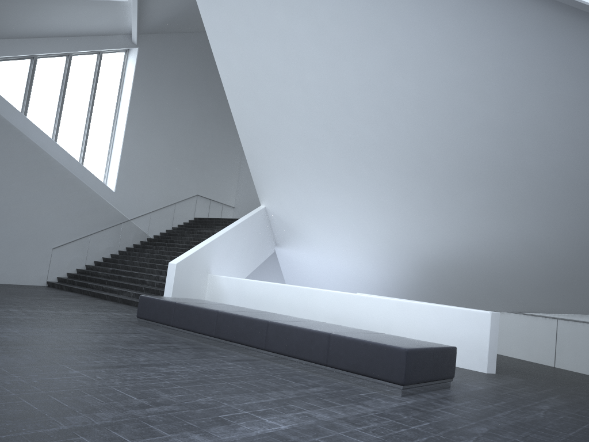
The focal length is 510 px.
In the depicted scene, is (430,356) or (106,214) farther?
(106,214)

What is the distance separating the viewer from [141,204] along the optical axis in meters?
21.0

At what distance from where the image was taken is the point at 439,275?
13.9 metres

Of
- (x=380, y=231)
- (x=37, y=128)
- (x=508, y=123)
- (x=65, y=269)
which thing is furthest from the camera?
(x=65, y=269)

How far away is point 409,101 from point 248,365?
6.39m

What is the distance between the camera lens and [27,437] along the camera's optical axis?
329cm

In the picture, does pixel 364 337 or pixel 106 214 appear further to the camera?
pixel 106 214

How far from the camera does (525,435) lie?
4.94 metres

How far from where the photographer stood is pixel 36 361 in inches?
219

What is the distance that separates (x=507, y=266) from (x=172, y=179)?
50.1 feet

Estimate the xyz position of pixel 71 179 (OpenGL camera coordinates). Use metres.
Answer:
(-7.77, 1.43, -17.78)

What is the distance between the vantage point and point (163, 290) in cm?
1396

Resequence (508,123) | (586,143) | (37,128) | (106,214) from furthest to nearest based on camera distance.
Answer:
(106,214) > (37,128) > (508,123) > (586,143)

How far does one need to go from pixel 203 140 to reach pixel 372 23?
15906 millimetres

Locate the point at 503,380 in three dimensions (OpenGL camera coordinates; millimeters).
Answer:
(3471, -2647, -8491)

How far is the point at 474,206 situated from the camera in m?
11.2

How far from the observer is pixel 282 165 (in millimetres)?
15623

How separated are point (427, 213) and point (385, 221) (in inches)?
64.9

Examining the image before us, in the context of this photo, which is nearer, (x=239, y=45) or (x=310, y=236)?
(x=239, y=45)

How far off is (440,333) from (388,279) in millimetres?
6190

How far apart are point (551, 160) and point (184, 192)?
17.3 meters

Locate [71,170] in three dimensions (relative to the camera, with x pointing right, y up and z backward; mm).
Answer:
(-7757, 1772, -17751)

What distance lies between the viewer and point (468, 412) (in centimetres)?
568
